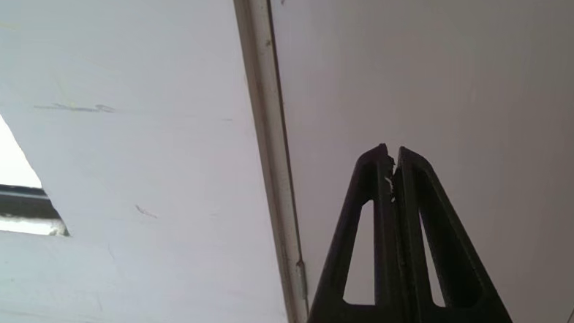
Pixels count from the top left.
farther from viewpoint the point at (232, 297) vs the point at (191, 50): The point at (232, 297).
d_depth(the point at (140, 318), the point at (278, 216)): 255 millimeters.
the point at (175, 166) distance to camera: 750 millimeters.
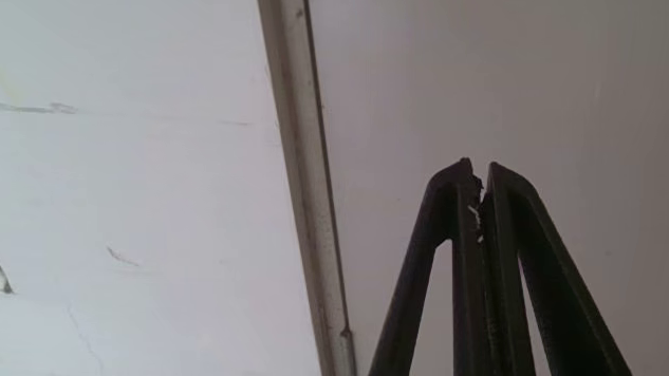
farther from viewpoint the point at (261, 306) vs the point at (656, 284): The point at (261, 306).
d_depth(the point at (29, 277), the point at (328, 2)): 278 millimeters.
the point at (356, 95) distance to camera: 659 millimeters.
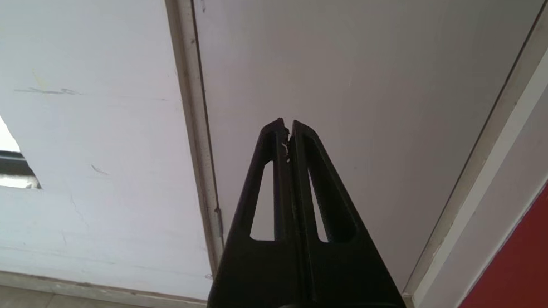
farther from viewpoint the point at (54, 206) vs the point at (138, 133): The point at (54, 206).
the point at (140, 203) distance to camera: 830 millimeters.
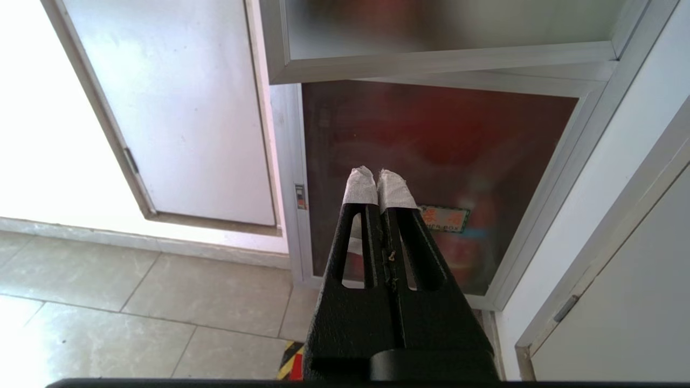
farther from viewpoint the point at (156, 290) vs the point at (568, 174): The point at (156, 290).
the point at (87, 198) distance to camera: 1311 millimeters.
